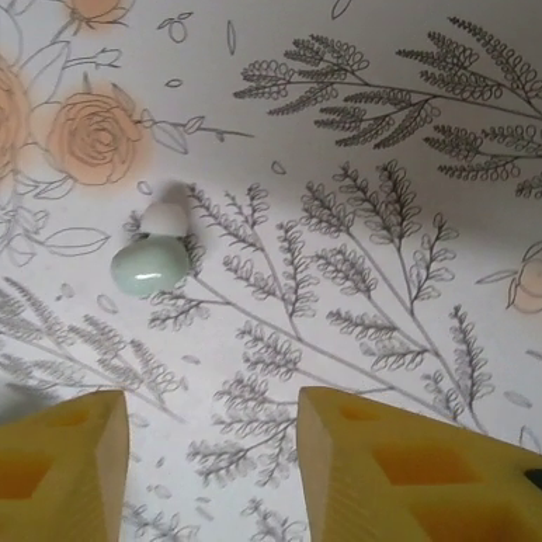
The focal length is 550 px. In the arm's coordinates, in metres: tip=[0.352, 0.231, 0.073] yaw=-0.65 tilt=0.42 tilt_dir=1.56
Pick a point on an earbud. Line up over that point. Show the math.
Earbud: at (148, 260)
Where the gripper would land: (266, 311)
Offset right in the picture ≈ -0.031 m
Offset up in the picture ≈ 0.014 m
Picture right, in the arm's axes = (cos(yaw), sin(yaw)) = (cos(-0.65), sin(-0.65)) = (0.796, -0.605)
Picture up, in the arm's axes = (-sin(yaw), cos(yaw)) = (0.605, 0.796)
Move = offset right × picture right + offset up × picture up = -0.031 × (0.796, -0.605) + 0.014 × (0.605, 0.796) = (-0.016, 0.030) m
Goal = tip + move = (0.352, 0.231) + (-0.016, 0.030) = (0.336, 0.261) m
Length of the move = √((-0.016)² + 0.030²) = 0.034 m
Lined up already (within 0.02 m)? 0.034 ≥ 0.02, so no
